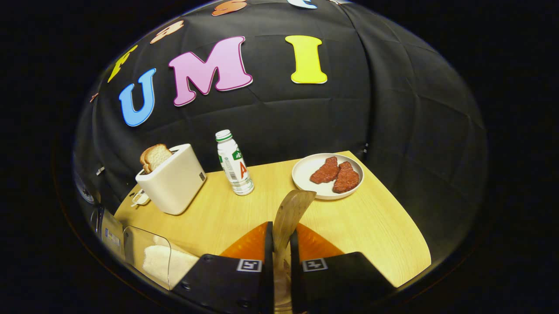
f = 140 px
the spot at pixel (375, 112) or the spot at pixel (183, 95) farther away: spot at pixel (375, 112)
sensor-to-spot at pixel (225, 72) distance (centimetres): 42.1
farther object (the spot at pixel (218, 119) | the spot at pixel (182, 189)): spot at pixel (218, 119)
